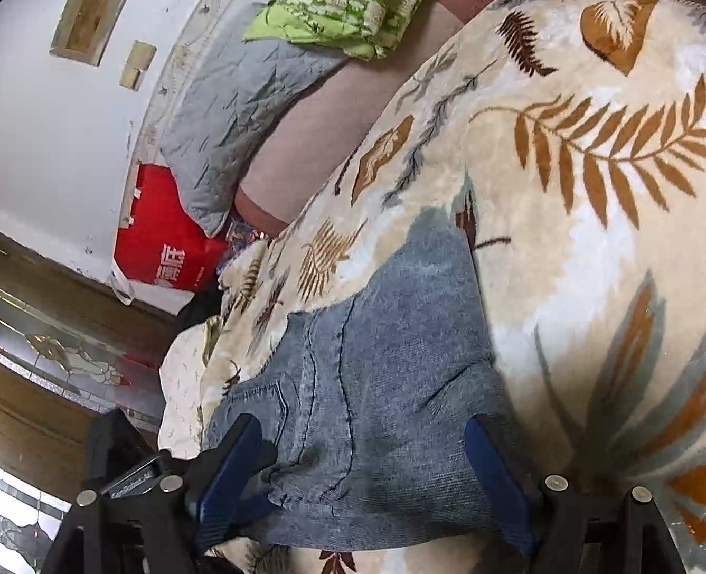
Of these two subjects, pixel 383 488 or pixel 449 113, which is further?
pixel 449 113

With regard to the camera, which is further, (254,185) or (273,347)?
(254,185)

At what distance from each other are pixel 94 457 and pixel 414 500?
20.0cm

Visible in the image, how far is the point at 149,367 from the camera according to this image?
1218 millimetres

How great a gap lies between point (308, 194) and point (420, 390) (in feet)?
2.117

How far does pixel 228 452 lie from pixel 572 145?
23.7 centimetres

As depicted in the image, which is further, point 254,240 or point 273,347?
point 254,240

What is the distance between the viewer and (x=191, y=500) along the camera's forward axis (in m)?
0.062

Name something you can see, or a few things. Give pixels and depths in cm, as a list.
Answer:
- grey pillow (232, 104): 59.6 cm
- red bag (159, 242): 78.1 cm
- pants (381, 410): 17.8 cm

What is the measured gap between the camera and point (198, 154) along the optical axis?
69.3 cm

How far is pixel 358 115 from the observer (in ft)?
1.948

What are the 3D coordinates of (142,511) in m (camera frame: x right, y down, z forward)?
(-0.054, 0.054, 0.054)

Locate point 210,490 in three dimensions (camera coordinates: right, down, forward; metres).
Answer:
(-0.038, 0.052, 0.067)

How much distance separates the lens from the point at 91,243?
1164mm

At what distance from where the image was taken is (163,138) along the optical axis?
32.01 inches

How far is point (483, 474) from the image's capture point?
3.33 inches

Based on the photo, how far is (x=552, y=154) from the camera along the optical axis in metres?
0.163

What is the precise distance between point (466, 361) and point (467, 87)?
320 millimetres
